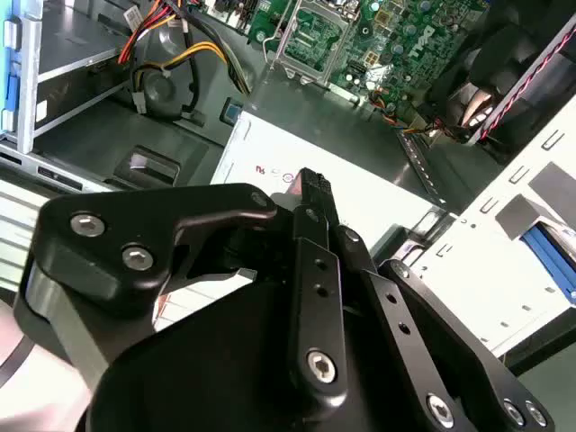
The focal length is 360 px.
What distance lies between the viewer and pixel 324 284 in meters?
0.085

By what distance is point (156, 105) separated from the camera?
34.3cm

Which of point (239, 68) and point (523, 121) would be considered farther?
point (239, 68)

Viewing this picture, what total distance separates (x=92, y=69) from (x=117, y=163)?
0.223 ft

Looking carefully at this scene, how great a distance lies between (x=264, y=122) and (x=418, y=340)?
5.76 inches

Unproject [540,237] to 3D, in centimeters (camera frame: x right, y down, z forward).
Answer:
(24.9, 2.2, 34.6)

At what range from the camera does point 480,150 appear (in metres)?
0.231

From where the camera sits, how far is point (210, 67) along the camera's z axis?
325mm

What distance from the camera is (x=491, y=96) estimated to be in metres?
0.209

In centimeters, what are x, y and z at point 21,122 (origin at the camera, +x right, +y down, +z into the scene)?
(-14.8, -5.1, 19.6)

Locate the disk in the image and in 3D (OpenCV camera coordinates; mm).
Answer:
(551, 257), at (246, 41, 328)

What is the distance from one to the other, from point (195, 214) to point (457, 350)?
0.251ft

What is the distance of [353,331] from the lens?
0.086 metres

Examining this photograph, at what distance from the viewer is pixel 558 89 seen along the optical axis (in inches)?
6.79

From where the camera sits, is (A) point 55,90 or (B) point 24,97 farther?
(A) point 55,90

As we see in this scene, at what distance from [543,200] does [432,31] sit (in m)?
0.192

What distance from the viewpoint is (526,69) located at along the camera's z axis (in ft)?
0.618

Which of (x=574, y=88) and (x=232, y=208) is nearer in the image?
(x=232, y=208)
